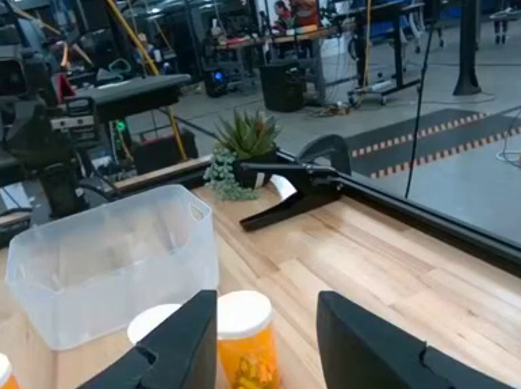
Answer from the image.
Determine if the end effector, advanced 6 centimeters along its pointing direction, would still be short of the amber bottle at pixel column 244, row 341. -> yes
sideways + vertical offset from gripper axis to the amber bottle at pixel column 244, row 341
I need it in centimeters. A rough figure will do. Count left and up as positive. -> [+0, -11]
